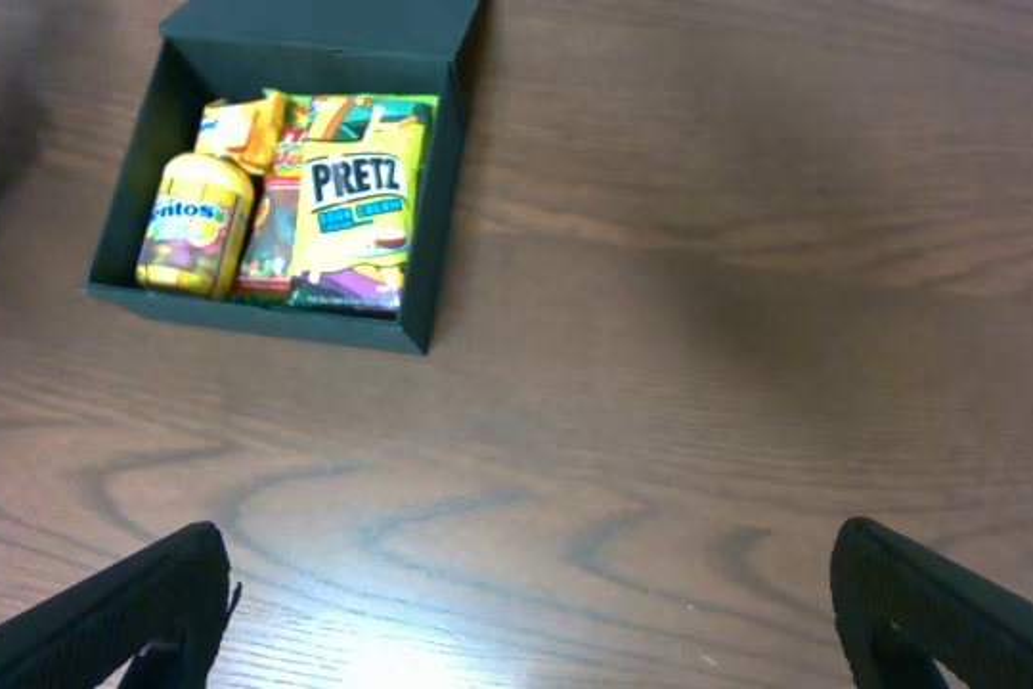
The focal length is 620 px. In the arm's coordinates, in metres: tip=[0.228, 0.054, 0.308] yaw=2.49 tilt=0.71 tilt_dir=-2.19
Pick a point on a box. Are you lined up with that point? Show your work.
Box: pixel (299, 46)
Going straight down, the gripper lands at: (535, 530)
Gap right in the image ≈ -0.154 m
Gap up in the image ≈ 0.300 m
Image right, in the arm's axes = (cos(yaw), sin(yaw)) = (cos(2.49), sin(2.49)) = (-0.795, 0.606)
Image up, in the arm's axes = (-sin(yaw), cos(yaw)) = (-0.606, -0.795)
Move = gap right × image right + gap up × image up = -0.154 × (-0.795, 0.606) + 0.300 × (-0.606, -0.795) = (-0.059, -0.332) m
New position = tip + move = (0.228, 0.054) + (-0.059, -0.332) = (0.169, -0.278) m
Length of the move = √((-0.059)² + (-0.332)²) = 0.337 m
Lined up (within 0.02 m)? 0.337 ≥ 0.02, so no
